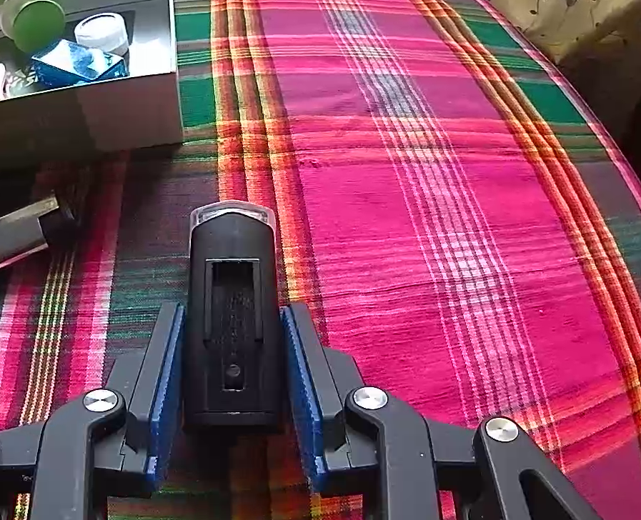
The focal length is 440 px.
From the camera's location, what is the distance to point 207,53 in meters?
0.204

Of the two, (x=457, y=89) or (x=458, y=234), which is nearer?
(x=458, y=234)

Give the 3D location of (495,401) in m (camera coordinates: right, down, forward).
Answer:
(0.057, 0.045, 0.127)

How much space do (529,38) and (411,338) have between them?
437 mm

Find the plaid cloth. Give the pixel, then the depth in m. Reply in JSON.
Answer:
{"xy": [411, 156], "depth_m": 0.179}

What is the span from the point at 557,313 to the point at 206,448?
0.127 metres

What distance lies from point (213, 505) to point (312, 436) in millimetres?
47

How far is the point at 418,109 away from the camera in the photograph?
198 mm

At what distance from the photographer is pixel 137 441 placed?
0.071 meters

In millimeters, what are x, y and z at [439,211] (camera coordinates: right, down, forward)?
(46, -17, 164)

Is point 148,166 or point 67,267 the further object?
point 148,166

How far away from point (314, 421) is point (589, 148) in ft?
0.703

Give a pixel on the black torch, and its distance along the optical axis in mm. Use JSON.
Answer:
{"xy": [232, 320], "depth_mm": 109}

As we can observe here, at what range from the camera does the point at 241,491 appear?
105 mm

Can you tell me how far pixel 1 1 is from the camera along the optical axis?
188 millimetres

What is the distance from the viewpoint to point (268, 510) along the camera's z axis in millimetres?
103

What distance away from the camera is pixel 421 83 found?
211 millimetres

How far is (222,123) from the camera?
17.5 cm

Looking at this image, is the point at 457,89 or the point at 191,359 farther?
the point at 457,89
